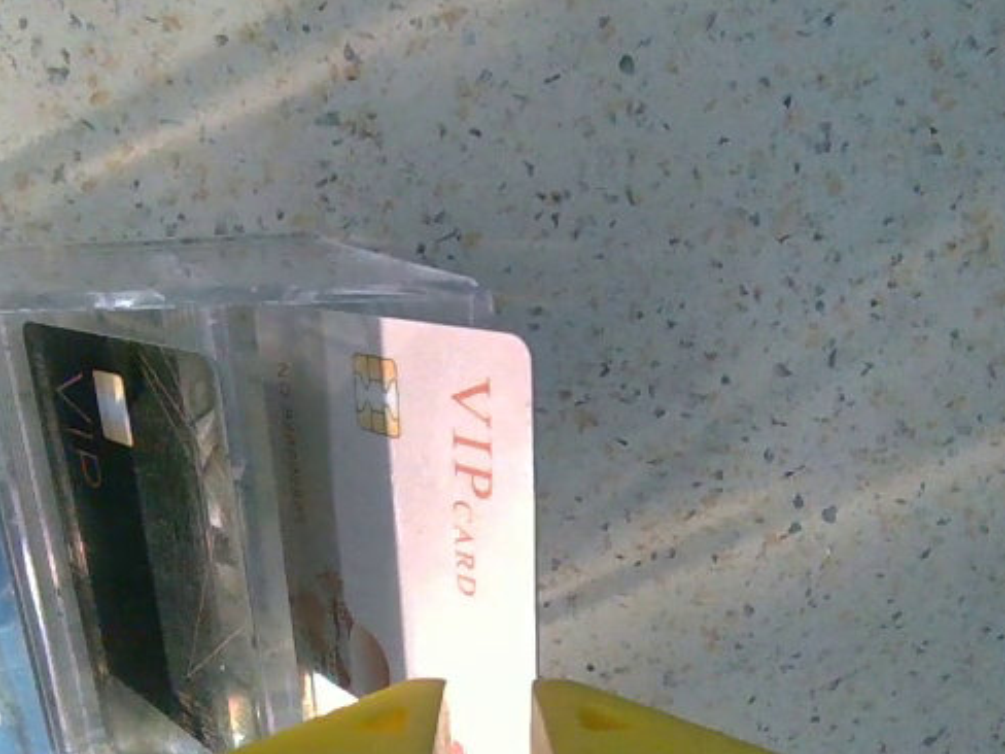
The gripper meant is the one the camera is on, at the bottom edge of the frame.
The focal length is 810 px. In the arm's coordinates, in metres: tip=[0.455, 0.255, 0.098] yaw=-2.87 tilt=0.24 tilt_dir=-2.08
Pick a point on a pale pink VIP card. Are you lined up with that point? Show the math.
Pale pink VIP card: at (458, 513)
Where the gripper would land: (473, 656)
Gap right in the picture ≈ -0.002 m
Gap up in the picture ≈ 0.020 m
Picture right, in the arm's axes = (cos(yaw), sin(yaw)) = (cos(-2.87), sin(-2.87)) = (-0.963, -0.268)
Picture up, in the arm's axes = (-sin(yaw), cos(yaw)) = (0.268, -0.963)
Move = gap right × picture right + gap up × picture up = -0.002 × (-0.963, -0.268) + 0.020 × (0.268, -0.963) = (0.007, -0.019) m
New position = tip + move = (0.455, 0.255) + (0.007, -0.019) = (0.462, 0.236) m
Length of the move = √(0.007² + (-0.019)²) = 0.02025 m
Lined up (within 0.02 m)? 0.02025 ≥ 0.02, so no
